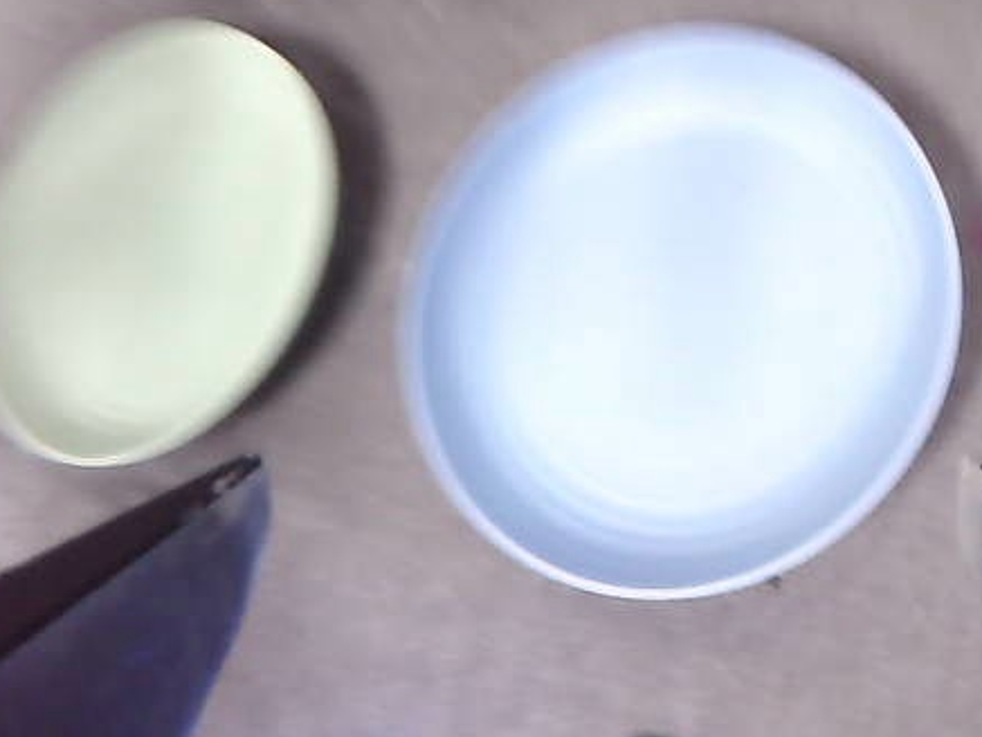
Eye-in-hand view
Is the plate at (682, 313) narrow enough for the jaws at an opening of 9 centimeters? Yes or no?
No.
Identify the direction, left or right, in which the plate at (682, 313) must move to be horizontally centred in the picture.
Left.
